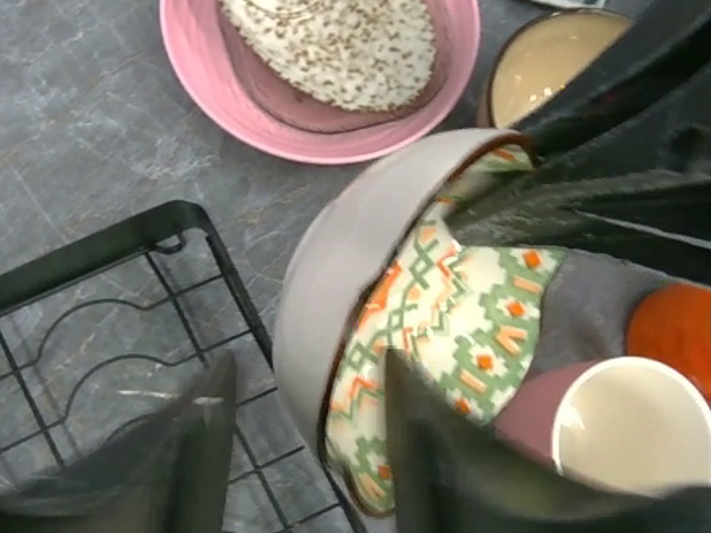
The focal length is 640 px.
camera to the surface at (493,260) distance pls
7.5 inches.
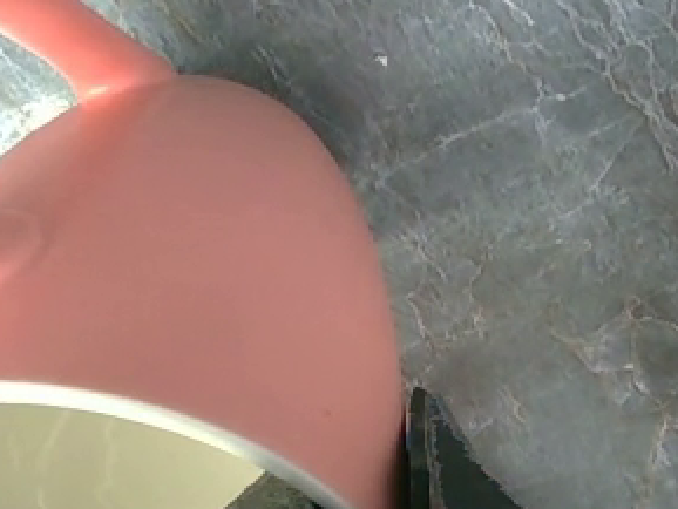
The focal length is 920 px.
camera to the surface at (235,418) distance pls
3.7 inches.
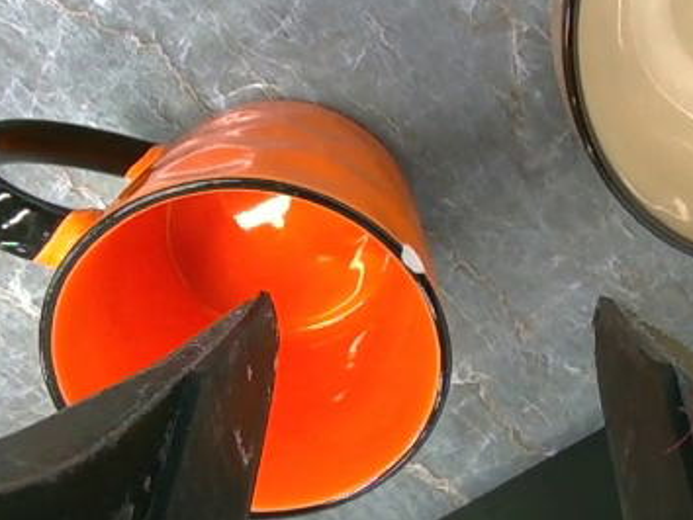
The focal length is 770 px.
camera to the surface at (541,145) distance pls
9.4 inches.
